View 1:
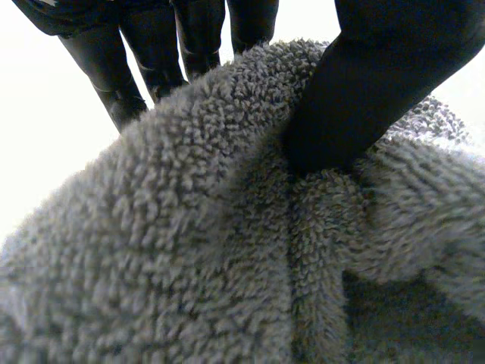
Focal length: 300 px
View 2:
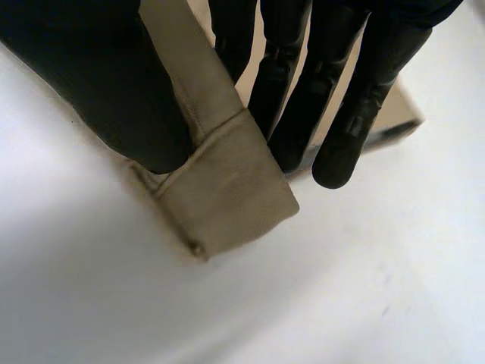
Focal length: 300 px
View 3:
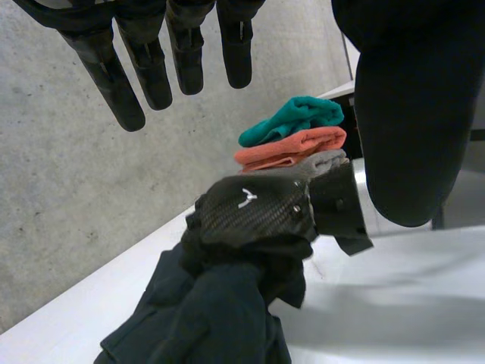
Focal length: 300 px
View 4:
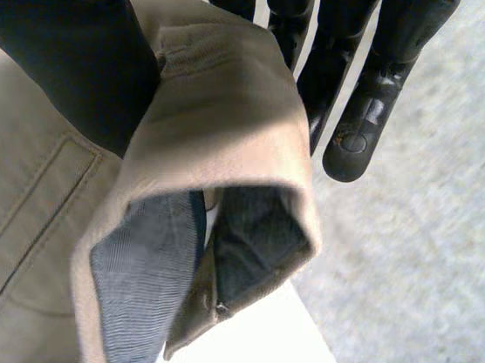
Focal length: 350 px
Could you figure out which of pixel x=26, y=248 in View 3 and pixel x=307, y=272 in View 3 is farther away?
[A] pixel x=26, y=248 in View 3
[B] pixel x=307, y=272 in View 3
A
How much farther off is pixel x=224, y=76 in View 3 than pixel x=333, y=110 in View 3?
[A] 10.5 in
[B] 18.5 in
B
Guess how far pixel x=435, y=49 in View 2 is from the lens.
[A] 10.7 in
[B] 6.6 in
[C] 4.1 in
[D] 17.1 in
D
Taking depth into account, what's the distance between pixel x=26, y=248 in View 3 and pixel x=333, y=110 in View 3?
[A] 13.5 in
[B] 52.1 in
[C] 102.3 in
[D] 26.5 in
D
